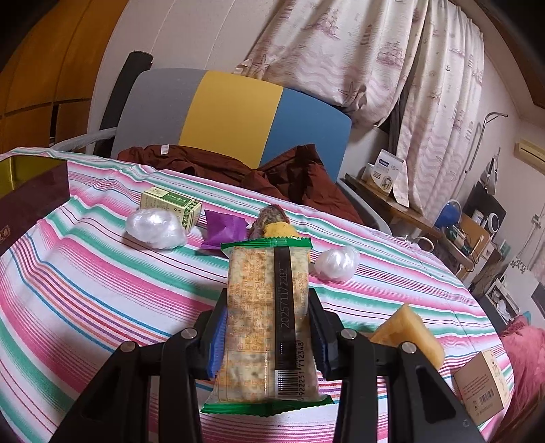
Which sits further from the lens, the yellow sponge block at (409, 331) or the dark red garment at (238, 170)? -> The dark red garment
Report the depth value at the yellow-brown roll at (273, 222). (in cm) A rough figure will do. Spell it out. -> Twenty-three centimetres
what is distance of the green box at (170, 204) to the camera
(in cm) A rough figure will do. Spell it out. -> Twenty-one centimetres
